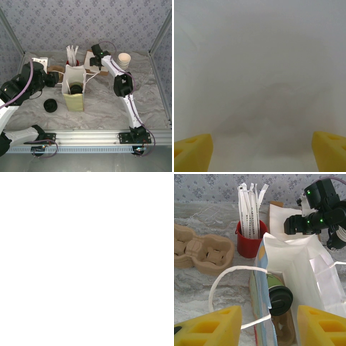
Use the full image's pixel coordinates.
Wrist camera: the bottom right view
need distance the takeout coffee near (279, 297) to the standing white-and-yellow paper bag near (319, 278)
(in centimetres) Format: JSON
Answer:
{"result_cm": 11.5}
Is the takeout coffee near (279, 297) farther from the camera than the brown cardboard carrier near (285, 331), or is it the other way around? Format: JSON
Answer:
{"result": "brown cardboard carrier"}
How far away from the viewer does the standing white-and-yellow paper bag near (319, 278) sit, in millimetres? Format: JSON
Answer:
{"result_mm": 274}
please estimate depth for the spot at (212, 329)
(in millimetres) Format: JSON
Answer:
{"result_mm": 73}
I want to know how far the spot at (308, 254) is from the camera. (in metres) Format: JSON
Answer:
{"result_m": 0.302}
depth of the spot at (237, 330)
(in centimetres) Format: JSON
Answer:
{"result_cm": 8.4}
